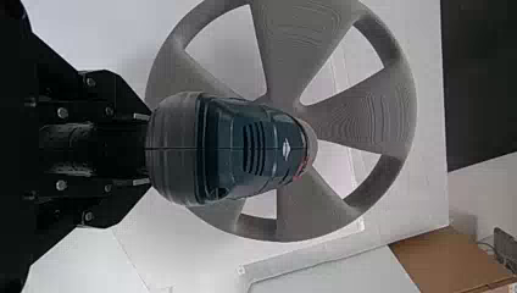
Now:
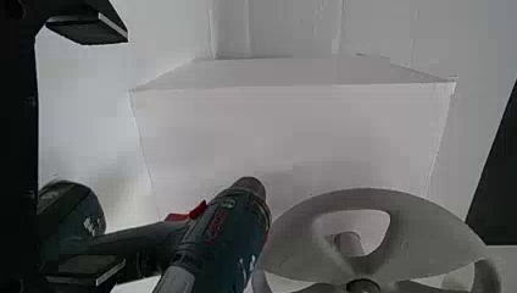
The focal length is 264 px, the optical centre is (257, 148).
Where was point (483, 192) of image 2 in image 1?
[453, 104]
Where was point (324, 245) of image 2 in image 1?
[202, 73]
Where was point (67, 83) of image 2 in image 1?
out of view
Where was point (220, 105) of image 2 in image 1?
out of view
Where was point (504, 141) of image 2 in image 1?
[452, 45]
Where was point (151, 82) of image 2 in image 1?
out of view
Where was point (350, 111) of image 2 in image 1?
out of view
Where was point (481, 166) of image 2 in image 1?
[439, 76]
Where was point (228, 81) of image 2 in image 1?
out of view
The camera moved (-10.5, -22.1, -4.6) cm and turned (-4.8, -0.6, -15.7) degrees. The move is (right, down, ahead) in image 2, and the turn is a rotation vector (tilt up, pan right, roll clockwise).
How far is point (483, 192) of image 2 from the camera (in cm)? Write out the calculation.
Same point in image 1: (453, 104)
Lens distortion: small
With the camera's turn undone = (453, 104) rotated by (4.8, 0.6, 15.7) degrees = (467, 137)
Parallax in y = 137 - 192 = -55 px
Pixels from centre = 137 - 148 = -11 px
Depth = (focal length · move down - pixels from centre · move ahead) / parallax = (264 · (-22.1) - (-11) · (-4.6)) / (-55) = (-5834.4 - 50.6) / (-55) = -5885 / (-55) = 107.0 cm
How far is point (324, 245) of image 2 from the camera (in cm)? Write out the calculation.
Same point in image 1: (202, 73)
Lens distortion: small
With the camera's turn undone = (202, 73) rotated by (4.8, 0.6, 15.7) degrees = (229, 37)
Parallax in y = 37 - 245 = -208 px
Pixels from centre = 37 - 148 = -111 px
Depth = (focal length · move down - pixels from centre · move ahead) / parallax = (264 · (-22.1) - (-111) · (-4.6)) / (-208) = (-5834.4 - 510.6) / (-208) = -6345 / (-208) = 30.5 cm
